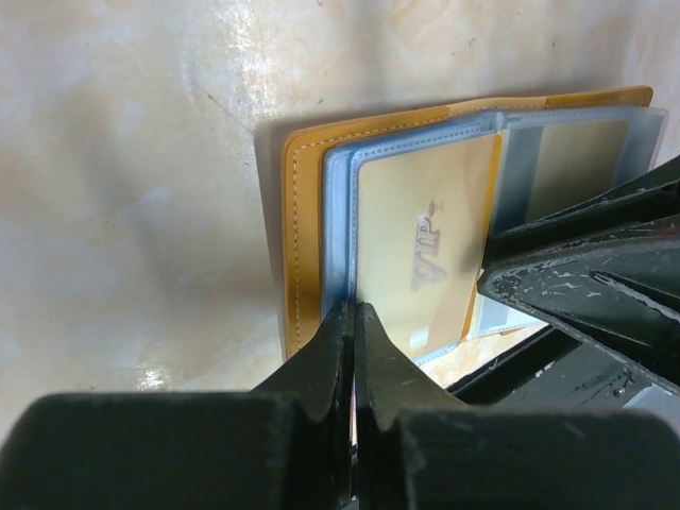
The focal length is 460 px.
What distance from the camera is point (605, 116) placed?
0.170 m

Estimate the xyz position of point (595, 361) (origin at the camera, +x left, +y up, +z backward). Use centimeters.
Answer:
(-17.3, -7.2, -30.4)

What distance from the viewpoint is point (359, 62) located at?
0.123 meters

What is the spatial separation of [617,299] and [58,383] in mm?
167

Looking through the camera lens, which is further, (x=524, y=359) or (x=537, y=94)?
(x=524, y=359)

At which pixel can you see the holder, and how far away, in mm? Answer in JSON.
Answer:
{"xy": [303, 234], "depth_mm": 130}

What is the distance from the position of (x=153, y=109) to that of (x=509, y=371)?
0.232 meters

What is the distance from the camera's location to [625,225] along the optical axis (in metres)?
0.140

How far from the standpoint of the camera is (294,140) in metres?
0.118

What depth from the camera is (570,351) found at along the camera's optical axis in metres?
0.278

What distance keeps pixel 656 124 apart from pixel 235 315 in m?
0.191

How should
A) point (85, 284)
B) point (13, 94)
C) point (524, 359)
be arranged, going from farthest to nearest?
1. point (524, 359)
2. point (85, 284)
3. point (13, 94)

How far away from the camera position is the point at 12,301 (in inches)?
4.01

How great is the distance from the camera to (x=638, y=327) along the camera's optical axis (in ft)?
0.510

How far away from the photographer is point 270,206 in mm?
126

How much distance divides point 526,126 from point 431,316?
0.073m

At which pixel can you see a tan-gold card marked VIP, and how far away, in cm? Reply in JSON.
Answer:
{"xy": [420, 244], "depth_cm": 15.0}

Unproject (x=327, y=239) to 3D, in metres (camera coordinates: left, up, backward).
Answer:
(0.003, 0.004, -0.132)

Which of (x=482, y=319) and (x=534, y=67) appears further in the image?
(x=482, y=319)
